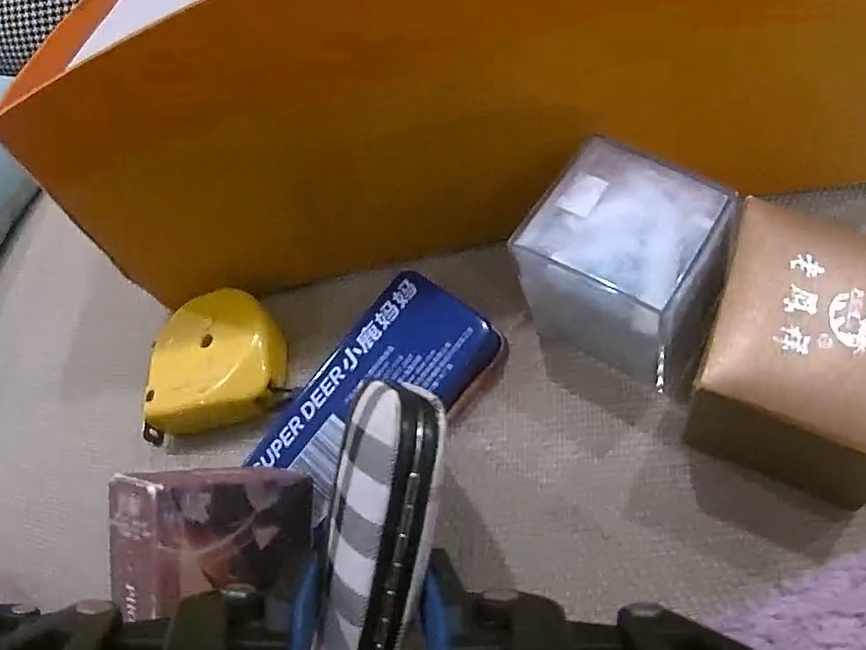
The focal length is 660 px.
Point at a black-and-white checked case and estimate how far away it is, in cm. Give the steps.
Pixel: (378, 545)
Edge pixels: (326, 549), (427, 566)
Apparent size = sqrt((427 - 326)**2 + (566 - 549)**2) = 102 px
True size ~ 2.0 cm
Distance = focal length * true size / apparent size = 660 * 2.0 / 102 = 12.9 cm
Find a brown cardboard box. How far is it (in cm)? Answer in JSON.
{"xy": [813, 370], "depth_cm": 11.8}
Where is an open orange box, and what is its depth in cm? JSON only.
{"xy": [471, 97], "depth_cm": 15.9}
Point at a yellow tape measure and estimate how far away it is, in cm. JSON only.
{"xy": [216, 361], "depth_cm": 22.0}
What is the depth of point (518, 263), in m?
0.16
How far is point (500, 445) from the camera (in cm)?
18.4
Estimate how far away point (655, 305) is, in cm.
13.8
